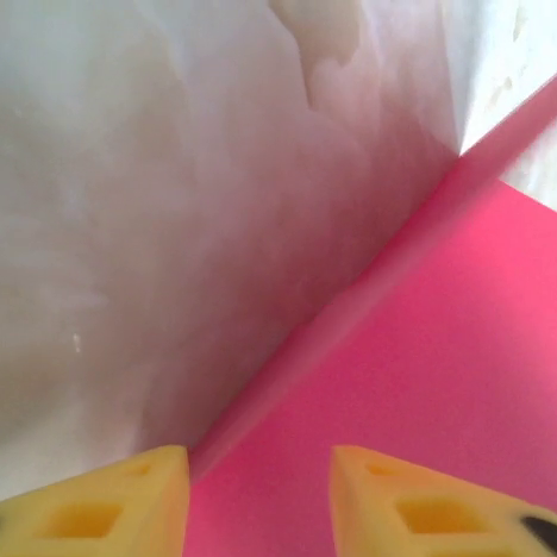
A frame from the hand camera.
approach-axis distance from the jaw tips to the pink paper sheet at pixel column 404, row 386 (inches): 1.8
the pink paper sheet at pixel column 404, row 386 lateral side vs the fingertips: right
